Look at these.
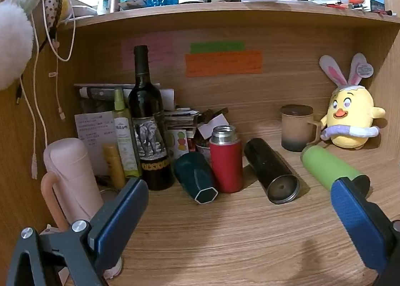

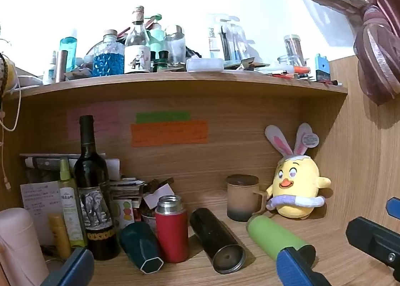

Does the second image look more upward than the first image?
Yes
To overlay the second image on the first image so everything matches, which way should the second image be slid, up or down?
Up
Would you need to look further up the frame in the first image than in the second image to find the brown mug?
Yes
